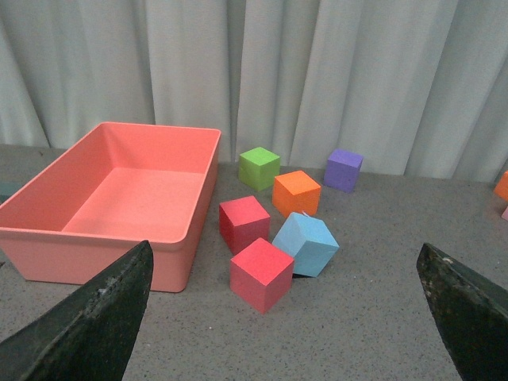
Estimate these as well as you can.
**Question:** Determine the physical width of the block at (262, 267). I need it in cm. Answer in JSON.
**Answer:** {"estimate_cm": 8.4}

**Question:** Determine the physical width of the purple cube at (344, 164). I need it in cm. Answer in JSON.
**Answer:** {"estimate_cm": 6.4}

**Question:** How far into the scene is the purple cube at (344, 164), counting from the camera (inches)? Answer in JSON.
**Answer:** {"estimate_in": 24.6}

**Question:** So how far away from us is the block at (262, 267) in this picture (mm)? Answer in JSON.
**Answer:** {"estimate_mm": 392}

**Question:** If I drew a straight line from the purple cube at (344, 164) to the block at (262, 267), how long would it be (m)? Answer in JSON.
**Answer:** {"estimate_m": 0.325}

